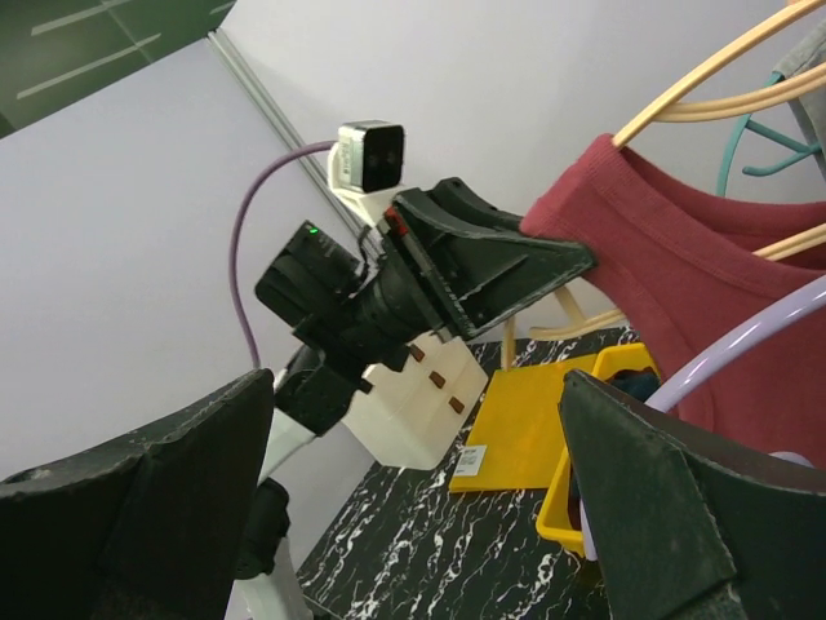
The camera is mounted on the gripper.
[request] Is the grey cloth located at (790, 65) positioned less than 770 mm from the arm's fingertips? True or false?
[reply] True
